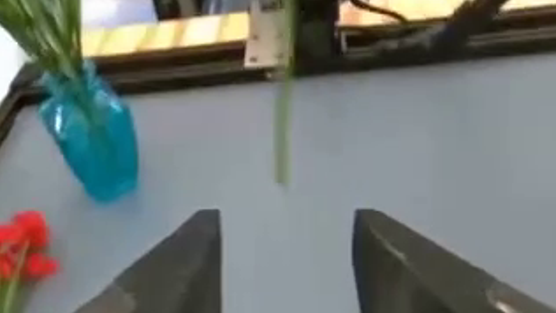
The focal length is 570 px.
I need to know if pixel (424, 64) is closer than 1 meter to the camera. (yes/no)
Yes.
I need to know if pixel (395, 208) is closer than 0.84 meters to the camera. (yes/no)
Yes.
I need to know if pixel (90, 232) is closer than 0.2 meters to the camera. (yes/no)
No.
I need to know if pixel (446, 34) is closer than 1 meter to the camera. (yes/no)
Yes.
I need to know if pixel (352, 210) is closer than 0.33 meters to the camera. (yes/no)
No.
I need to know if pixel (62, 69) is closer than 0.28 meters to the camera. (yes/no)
No.
